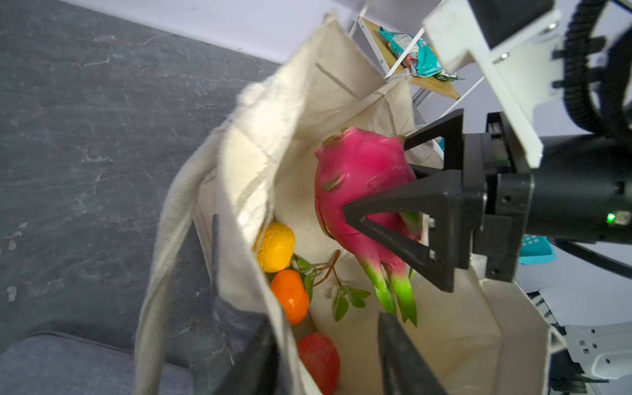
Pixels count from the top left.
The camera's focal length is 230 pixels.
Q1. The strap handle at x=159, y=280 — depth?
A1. ~0.099 meters

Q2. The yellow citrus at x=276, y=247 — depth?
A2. ~0.308 meters

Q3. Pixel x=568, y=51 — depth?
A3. ~0.108 meters

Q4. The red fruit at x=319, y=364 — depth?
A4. ~0.269 meters

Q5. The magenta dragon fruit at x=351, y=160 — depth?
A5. ~0.169 meters

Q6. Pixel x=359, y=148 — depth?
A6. ~0.171 meters

